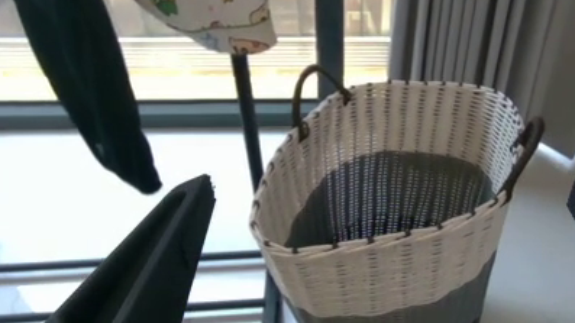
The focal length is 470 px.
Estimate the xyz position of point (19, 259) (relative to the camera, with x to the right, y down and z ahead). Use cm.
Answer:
(-66.0, 25.0, 124.3)

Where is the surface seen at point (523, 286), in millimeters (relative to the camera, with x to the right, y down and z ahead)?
(607, 319, 1107)

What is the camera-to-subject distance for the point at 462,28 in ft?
4.694

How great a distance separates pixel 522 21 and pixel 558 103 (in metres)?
0.325

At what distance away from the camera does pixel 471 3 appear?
1390 millimetres

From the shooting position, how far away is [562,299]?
106.2cm

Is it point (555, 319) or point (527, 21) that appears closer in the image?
point (555, 319)

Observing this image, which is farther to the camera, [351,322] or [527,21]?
[527,21]

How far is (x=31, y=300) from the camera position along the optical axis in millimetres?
1144

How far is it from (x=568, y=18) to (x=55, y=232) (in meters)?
1.607

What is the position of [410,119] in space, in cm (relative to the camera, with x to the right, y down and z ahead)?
(29.5, -9.9, 109.2)

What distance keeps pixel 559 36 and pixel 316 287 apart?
47.48 inches

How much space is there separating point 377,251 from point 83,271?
32.76 inches

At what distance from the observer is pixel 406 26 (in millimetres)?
1476

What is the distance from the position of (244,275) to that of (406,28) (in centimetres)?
90.9

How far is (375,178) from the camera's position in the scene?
114.7 centimetres

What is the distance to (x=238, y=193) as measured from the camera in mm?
1400

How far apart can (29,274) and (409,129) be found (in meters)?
0.987

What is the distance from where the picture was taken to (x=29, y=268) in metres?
1.207

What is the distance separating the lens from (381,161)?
3.729ft
